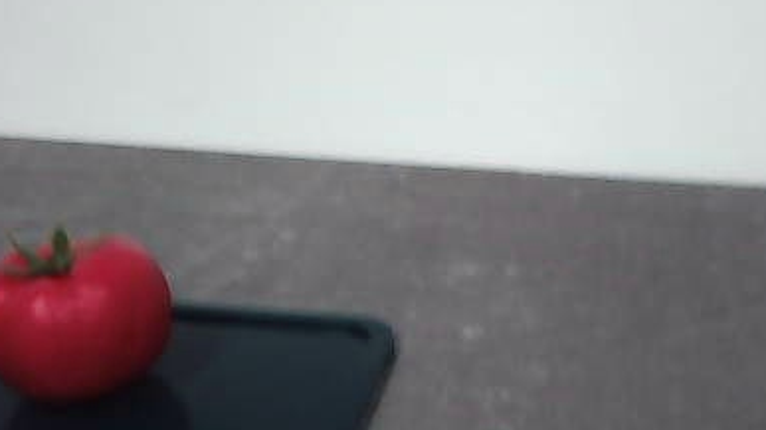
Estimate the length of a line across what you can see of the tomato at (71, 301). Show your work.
Real size ≈ 7.3 cm
Opposite edges: (71, 238), (71, 399)
Size in pixels = 399 - 238 = 161 px
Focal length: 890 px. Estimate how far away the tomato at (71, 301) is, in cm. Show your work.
Depth = focal length * real size / size in pixels = 890 * 7.3 / 161 = 40.4 cm
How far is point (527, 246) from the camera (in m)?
0.591
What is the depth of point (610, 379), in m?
0.444
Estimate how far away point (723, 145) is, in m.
0.700
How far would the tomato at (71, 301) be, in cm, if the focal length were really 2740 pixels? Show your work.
Depth = focal length * real size / size in pixels = 2740 * 7.3 / 161 = 124.2 cm
